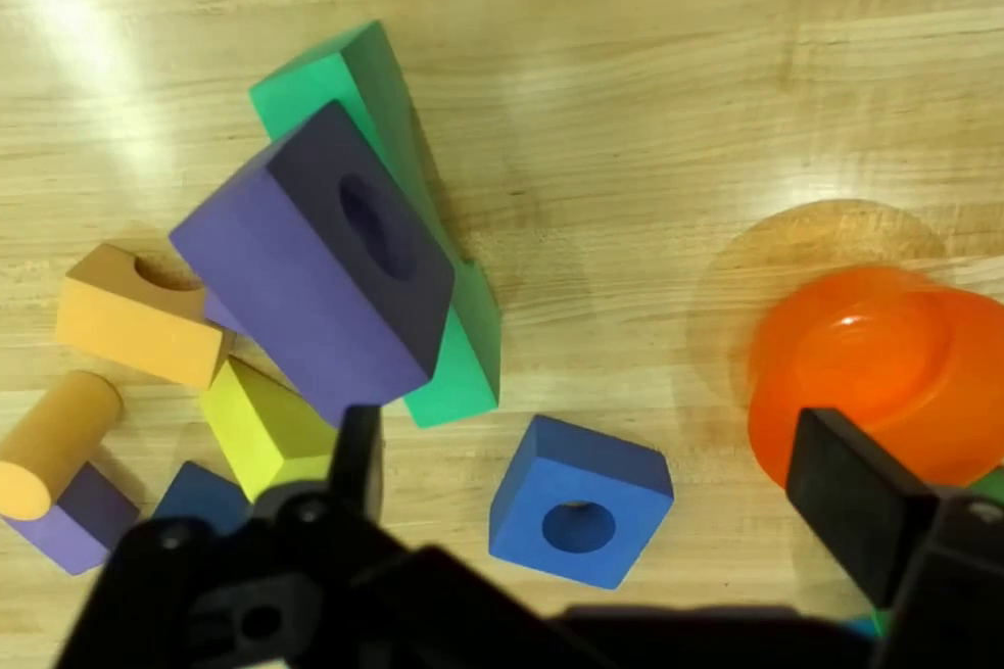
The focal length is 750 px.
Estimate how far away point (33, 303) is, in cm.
39.5
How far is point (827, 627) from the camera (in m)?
0.091
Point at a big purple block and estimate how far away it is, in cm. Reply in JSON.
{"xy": [300, 289], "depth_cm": 20.0}
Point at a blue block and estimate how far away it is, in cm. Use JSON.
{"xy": [586, 483], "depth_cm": 37.9}
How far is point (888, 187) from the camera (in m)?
0.326
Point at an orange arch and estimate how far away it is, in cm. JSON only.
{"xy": [138, 335], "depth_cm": 35.2}
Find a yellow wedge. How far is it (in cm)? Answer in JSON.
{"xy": [266, 422], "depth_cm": 38.1}
